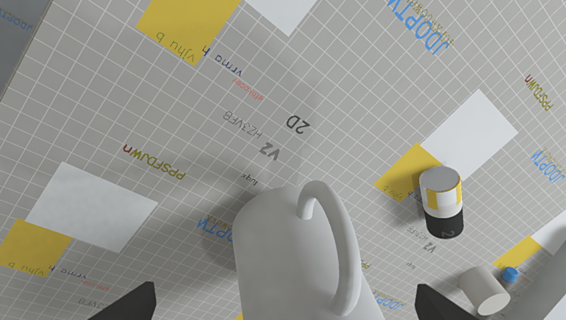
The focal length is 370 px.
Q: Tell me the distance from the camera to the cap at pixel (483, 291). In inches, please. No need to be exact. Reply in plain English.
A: The depth at the cap at pixel (483, 291) is 13 inches.
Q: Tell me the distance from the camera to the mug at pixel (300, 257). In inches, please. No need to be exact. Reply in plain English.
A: The depth at the mug at pixel (300, 257) is 8 inches.
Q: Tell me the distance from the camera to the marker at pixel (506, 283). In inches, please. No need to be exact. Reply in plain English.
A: The depth at the marker at pixel (506, 283) is 14 inches.
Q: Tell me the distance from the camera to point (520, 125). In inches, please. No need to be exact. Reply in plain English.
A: The depth at point (520, 125) is 10 inches.
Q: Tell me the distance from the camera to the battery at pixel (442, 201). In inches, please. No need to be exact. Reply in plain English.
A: The depth at the battery at pixel (442, 201) is 10 inches.
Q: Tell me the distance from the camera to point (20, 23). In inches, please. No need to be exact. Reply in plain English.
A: The depth at point (20, 23) is 31 inches.
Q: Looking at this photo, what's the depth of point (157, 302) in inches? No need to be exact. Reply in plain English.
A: From the lens, point (157, 302) is about 11 inches away.
